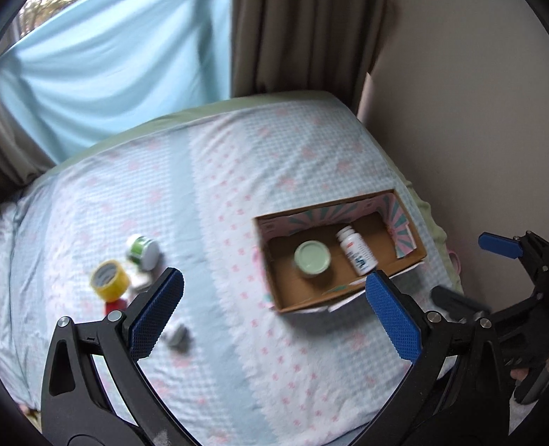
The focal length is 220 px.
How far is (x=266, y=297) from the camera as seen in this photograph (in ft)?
1.381

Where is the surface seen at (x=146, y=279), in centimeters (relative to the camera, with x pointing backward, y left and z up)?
(-40.3, 27.9, -12.7)

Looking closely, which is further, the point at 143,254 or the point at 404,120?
the point at 404,120

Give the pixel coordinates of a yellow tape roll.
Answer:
(109, 279)

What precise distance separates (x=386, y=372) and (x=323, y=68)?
1.038m

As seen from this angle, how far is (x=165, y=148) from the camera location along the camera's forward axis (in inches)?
22.71

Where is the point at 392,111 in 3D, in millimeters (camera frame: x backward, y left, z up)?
(-683, -472, 439)

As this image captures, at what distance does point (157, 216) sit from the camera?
484 mm

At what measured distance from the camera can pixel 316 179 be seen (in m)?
0.543

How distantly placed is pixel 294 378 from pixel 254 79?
3.077 feet

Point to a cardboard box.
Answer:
(414, 258)

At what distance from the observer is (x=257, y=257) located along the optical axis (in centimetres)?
45.6

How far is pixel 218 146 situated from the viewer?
584 mm

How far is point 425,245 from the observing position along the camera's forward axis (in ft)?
1.517

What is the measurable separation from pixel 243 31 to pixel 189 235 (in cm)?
66.0

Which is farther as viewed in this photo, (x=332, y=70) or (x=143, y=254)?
(x=332, y=70)

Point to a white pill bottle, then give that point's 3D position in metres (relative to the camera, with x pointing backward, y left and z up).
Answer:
(356, 251), at (-0.417, -0.167, -0.060)

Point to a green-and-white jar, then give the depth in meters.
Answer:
(144, 251), 0.385 meters

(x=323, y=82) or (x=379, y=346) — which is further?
(x=323, y=82)

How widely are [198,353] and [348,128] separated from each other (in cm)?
75.6

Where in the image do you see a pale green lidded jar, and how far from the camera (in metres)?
(312,258), 0.412 metres

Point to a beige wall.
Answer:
[468,117]

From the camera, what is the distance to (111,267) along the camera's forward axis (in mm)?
384
